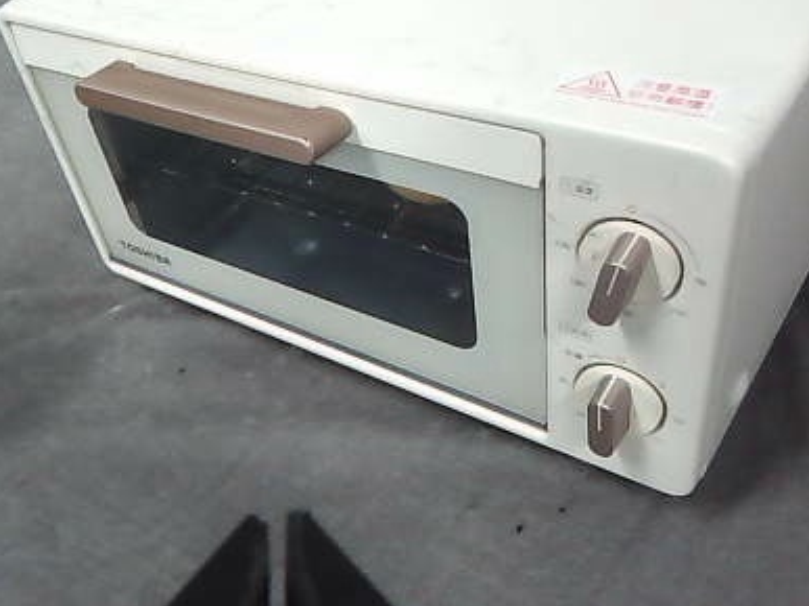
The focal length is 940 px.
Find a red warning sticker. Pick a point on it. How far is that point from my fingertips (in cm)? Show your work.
Where the fingertips would meet: pixel (279, 545), depth ≈ 12.3 cm
Red warning sticker: pixel (657, 92), depth ≈ 31.7 cm
Ahead = object depth - fingertip depth = 31.7 - 12.3 = 19.4 cm
Right of the fingertips ≈ 12.8 cm
Down from the fingertips ≈ -10.5 cm
Distance = sqrt(ahead^2 + right^2 + down^2) = sqrt(19.4^2 + 12.8^2 + (-10.5)^2) = 25.5 cm
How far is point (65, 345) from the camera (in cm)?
59.0
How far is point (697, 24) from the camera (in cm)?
34.2
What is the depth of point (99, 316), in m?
0.60
